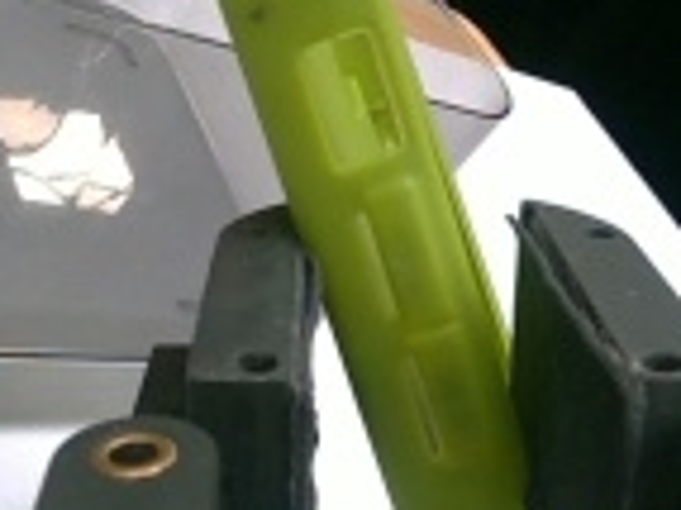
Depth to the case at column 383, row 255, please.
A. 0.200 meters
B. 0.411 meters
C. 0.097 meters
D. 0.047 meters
C
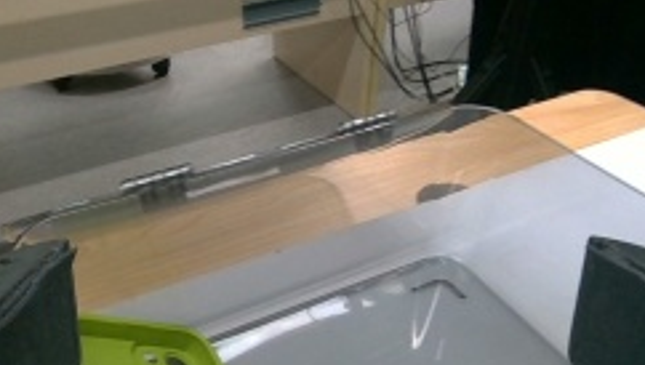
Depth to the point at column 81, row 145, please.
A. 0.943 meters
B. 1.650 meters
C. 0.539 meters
B
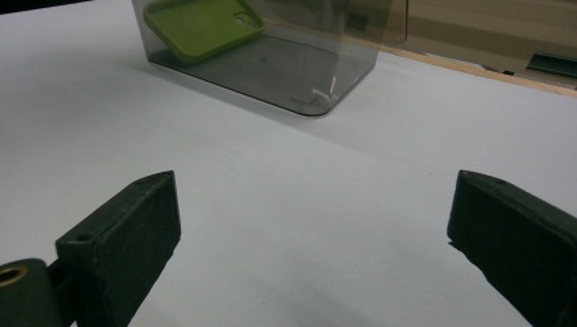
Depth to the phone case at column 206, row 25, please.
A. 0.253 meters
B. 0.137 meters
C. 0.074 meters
A
